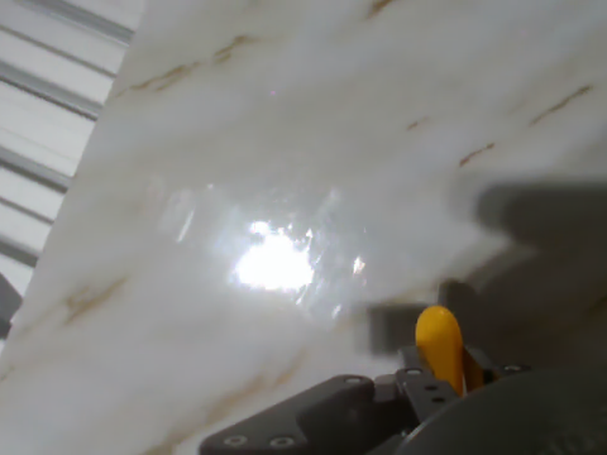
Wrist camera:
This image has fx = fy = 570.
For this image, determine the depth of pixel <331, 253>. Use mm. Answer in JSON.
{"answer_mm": 315}
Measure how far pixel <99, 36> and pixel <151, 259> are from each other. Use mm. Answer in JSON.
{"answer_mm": 128}
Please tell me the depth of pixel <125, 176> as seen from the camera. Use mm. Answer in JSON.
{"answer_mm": 329}
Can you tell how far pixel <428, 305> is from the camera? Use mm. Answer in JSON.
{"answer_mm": 308}
